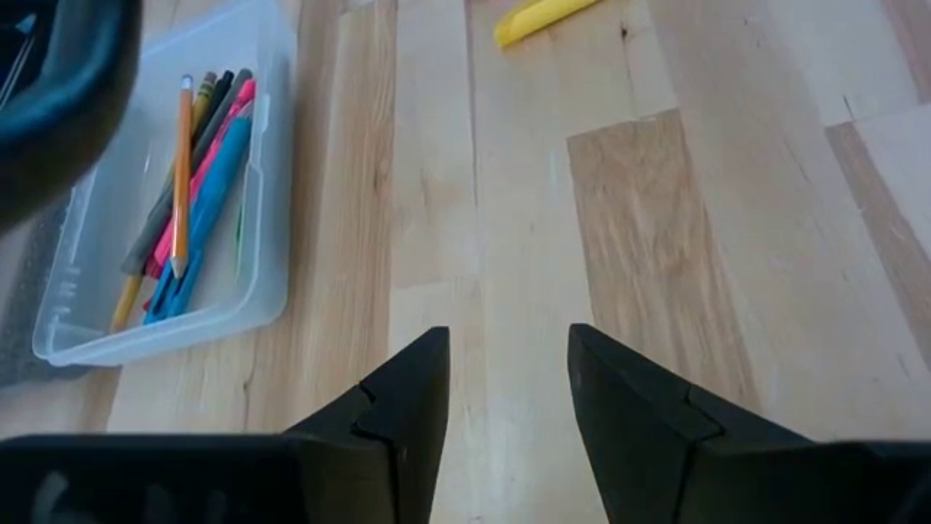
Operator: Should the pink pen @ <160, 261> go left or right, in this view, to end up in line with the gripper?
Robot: right
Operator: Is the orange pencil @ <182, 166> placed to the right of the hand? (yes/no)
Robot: no
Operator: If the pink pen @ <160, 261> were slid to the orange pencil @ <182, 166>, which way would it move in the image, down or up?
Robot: up
